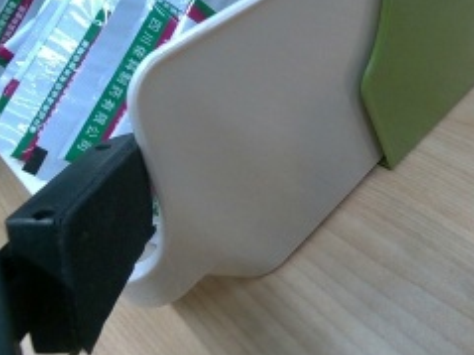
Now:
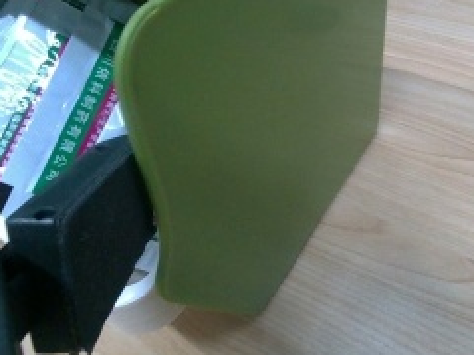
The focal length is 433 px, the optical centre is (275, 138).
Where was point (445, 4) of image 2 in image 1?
out of view
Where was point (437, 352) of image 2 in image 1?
out of view
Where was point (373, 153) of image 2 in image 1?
out of view
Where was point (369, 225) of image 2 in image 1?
out of view
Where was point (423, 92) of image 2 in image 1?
out of view
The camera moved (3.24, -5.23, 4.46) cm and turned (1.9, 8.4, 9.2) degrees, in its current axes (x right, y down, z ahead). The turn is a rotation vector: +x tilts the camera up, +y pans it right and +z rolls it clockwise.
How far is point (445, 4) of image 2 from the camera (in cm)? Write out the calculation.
Match in image 1: out of view, so can't triangulate
Estimated depth: about 32.8 cm
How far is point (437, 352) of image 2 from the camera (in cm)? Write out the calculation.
Match in image 1: out of view, so can't triangulate
Estimated depth: about 14.8 cm
